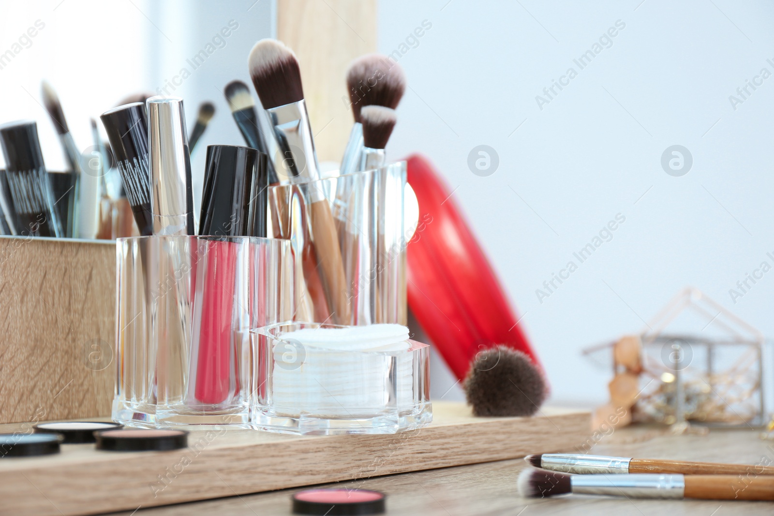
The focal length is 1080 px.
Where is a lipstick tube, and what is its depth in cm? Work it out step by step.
Position in the image: (170, 167)
Edges: (165, 97), (174, 233)
Apparent size = sqrt((174 - 165)**2 + (233 - 97)**2) = 136 px
Real size ~ 6.1 cm
Distance = focal length * real size / apparent size = 1080 * 6.1 / 136 = 48.4 cm
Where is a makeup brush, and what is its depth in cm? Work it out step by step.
Position in the image: (299, 160)
Edges: (264, 39), (348, 322)
Apparent size = sqrt((348 - 264)**2 + (322 - 39)**2) = 295 px
Real size ~ 14.6 cm
Distance = focal length * real size / apparent size = 1080 * 14.6 / 295 = 53.5 cm
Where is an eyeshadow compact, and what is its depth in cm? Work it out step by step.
Position in the image: (141, 439)
Edges: (96, 440), (187, 439)
Apparent size = sqrt((187 - 96)**2 + (440 - 439)**2) = 91 px
Real size ~ 3.6 cm
Distance = focal length * real size / apparent size = 1080 * 3.6 / 91 = 42.7 cm
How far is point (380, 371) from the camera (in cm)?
47.8
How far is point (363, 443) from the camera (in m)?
0.475
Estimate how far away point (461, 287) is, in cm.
66.4
